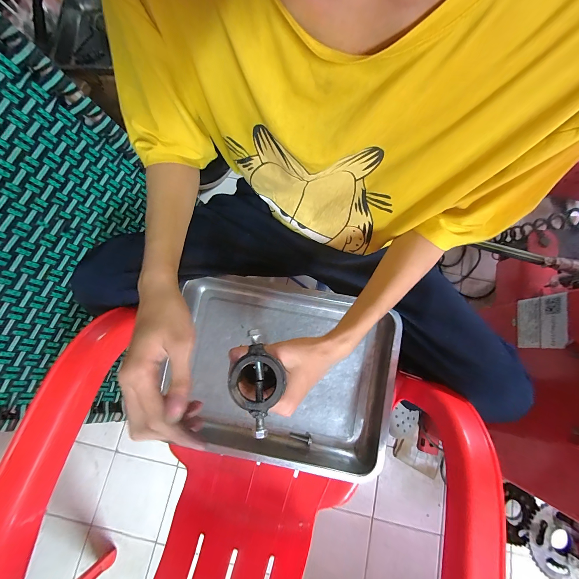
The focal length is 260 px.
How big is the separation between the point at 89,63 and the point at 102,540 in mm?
1460

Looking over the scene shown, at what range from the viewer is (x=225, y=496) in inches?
17.79

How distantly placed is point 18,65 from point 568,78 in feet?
2.298

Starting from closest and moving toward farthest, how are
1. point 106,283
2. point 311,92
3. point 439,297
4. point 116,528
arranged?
point 311,92 → point 106,283 → point 439,297 → point 116,528

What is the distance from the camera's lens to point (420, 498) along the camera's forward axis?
2.638ft

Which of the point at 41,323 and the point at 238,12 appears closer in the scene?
the point at 238,12

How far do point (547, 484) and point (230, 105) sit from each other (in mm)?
1090

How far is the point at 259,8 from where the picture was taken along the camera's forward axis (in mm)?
199

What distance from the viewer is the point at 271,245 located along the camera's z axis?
1.679 ft

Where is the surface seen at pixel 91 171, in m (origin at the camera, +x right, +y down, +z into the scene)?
(-0.405, -0.240, 0.536)

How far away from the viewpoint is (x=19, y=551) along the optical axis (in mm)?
267

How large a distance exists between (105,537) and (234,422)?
0.734 meters

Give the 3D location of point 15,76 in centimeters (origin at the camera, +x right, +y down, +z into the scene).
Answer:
(-43.7, -34.0, 41.9)

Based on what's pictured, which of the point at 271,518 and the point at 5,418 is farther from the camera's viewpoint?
the point at 5,418

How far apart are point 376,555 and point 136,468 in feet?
2.564

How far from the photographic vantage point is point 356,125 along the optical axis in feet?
0.793

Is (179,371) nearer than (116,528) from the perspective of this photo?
Yes

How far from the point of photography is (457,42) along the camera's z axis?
0.178m

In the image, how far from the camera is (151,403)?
0.213 meters

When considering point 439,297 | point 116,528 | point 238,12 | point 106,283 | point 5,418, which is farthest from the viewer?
point 116,528

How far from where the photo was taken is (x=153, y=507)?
30.86 inches

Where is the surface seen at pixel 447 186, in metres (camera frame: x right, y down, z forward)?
(0.174, -0.114, 0.290)

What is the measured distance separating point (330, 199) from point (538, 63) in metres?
0.257
